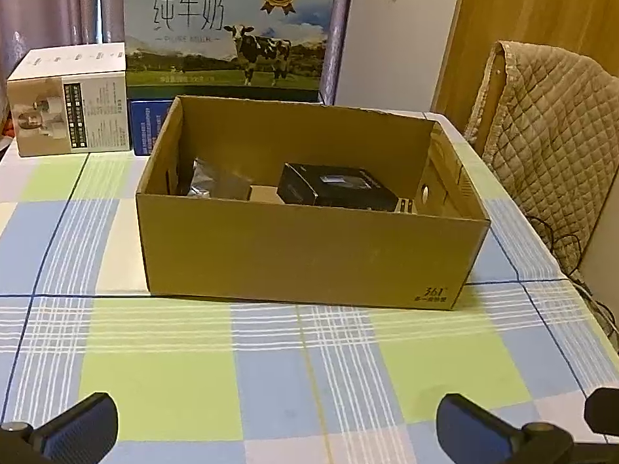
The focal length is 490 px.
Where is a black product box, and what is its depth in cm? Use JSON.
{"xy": [304, 184], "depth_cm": 53.9}
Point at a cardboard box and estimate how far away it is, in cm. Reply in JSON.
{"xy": [202, 246], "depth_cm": 45.1}
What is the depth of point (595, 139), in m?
0.871
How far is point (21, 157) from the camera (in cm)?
65.7
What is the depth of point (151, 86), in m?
0.611
